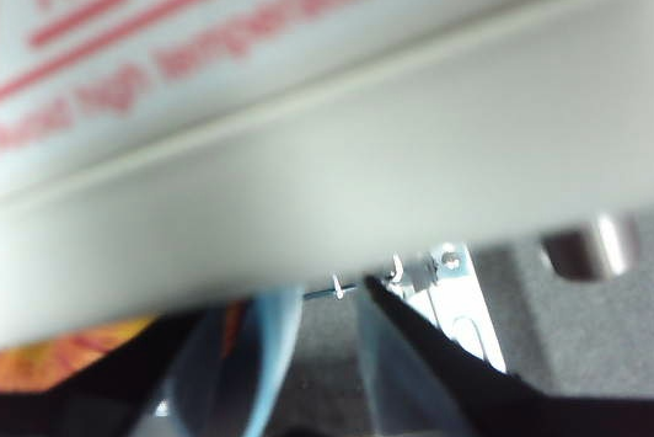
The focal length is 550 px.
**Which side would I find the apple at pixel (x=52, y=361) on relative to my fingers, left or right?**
That's left.

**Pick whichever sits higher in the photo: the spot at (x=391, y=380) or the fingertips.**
The fingertips are higher in the photo.

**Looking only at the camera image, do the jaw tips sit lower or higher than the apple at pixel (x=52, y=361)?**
In the camera image, the jaw tips appear higher than the apple at pixel (x=52, y=361).

